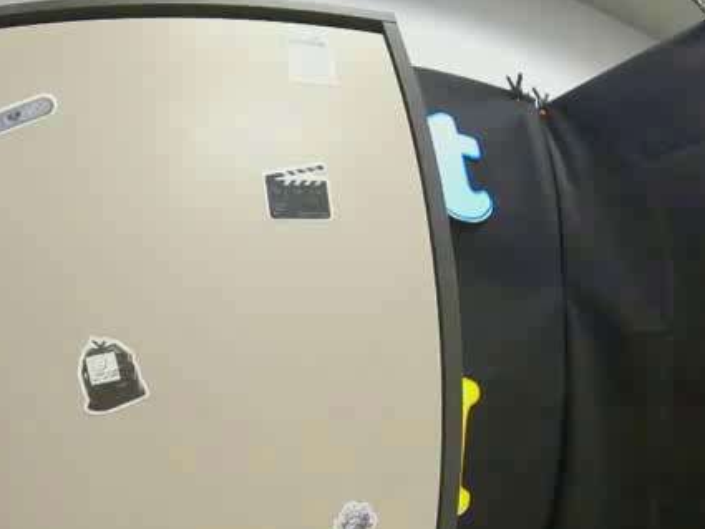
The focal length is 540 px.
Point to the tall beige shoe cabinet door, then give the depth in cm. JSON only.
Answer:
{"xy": [179, 393], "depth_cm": 29.3}

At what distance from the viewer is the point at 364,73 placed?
39.5 cm

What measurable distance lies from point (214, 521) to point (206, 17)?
0.414 m

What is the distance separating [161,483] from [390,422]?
147 millimetres

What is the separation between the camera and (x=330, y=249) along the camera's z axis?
1.132ft

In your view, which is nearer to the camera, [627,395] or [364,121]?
[364,121]

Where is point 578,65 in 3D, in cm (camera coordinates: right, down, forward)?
(68.4, -65.4, 135.9)

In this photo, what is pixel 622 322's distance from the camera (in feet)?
3.094

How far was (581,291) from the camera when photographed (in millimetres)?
1034

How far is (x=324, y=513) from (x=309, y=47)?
0.374 meters

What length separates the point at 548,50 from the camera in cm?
132.9

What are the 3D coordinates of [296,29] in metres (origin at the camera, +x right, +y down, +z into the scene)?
(-0.029, -0.213, 0.392)

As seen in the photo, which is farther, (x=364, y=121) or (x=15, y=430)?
(x=364, y=121)

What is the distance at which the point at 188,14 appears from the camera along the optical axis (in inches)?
14.72

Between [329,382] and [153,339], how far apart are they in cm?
11.0

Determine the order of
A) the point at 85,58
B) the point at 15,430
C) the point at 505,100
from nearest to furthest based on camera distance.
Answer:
1. the point at 15,430
2. the point at 85,58
3. the point at 505,100

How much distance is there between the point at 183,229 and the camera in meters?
0.320

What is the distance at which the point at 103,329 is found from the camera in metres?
0.289
